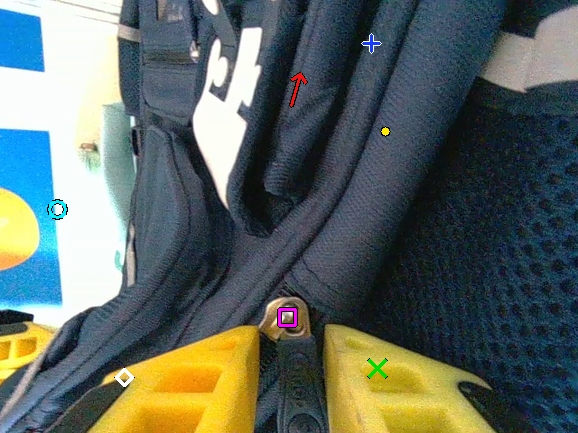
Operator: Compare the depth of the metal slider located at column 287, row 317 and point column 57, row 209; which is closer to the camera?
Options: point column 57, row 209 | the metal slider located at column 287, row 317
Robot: the metal slider located at column 287, row 317
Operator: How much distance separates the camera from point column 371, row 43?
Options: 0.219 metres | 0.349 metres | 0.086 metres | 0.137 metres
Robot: 0.086 metres
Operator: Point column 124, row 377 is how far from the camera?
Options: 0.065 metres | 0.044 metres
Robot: 0.065 metres
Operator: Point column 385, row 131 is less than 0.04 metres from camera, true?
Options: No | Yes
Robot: No
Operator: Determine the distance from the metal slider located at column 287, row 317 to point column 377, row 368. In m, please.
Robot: 0.025 metres.
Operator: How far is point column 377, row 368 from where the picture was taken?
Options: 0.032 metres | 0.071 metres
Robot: 0.071 metres
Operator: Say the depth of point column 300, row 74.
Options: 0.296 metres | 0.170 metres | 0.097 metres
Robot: 0.097 metres
